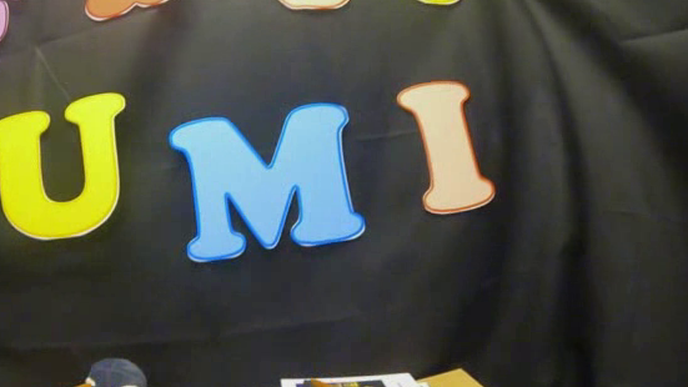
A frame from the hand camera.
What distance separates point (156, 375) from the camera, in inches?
Roughly 28.0 inches
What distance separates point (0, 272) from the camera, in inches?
Roughly 25.3 inches
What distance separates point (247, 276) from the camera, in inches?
Roughly 30.2 inches
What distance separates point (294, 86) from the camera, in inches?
Roughly 32.2 inches
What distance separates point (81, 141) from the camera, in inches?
Roughly 28.0 inches
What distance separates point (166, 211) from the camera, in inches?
Roughly 29.1 inches
